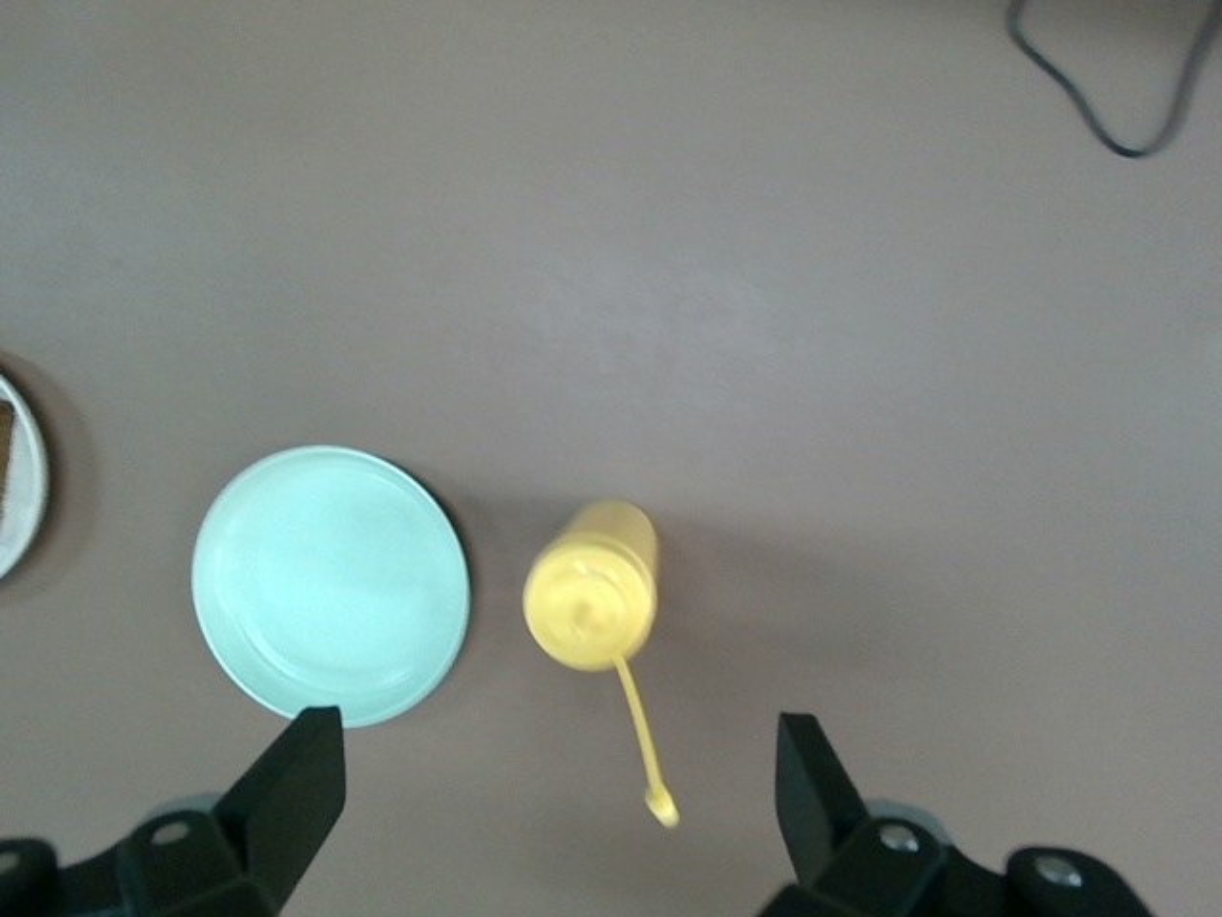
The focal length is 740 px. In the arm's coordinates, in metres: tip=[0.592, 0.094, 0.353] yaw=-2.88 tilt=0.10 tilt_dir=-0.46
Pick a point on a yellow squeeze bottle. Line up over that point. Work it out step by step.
Yellow squeeze bottle: at (592, 591)
Where the gripper would land: (620, 568)
Offset right in the image ≈ -0.013 m
Offset up in the image ≈ -0.011 m
Image right, in the arm's axes = (cos(yaw), sin(yaw)) = (cos(-2.88), sin(-2.88)) = (-0.966, -0.259)
Image up, in the arm's axes = (-sin(yaw), cos(yaw)) = (0.259, -0.966)
Move = offset right × image right + offset up × image up = -0.013 × (-0.966, -0.259) + (-0.011) × (0.259, -0.966) = (0.010, 0.014) m
New position = tip + move = (0.592, 0.094) + (0.010, 0.014) = (0.602, 0.108) m
Length of the move = √(0.010² + 0.014²) = 0.017 m
Lined up before the move (within 0.02 m)? 0.017 < 0.02, so yes
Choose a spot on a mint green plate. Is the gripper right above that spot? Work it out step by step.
Mint green plate: at (329, 572)
Where the gripper would land: (620, 568)
Offset right in the image ≈ -0.220 m
Offset up in the image ≈ -0.034 m
Image right, in the arm's axes = (cos(yaw), sin(yaw)) = (cos(-2.88), sin(-2.88)) = (-0.966, -0.259)
Image up, in the arm's axes = (-sin(yaw), cos(yaw)) = (0.259, -0.966)
Move = offset right × image right + offset up × image up = -0.220 × (-0.966, -0.259) + (-0.034) × (0.259, -0.966) = (0.204, 0.090) m
New position = tip + move = (0.592, 0.094) + (0.204, 0.090) = (0.796, 0.184) m
Length of the move = √(0.204² + 0.090²) = 0.223 m
Lined up (within 0.02 m)? 0.223 ≥ 0.02, so no
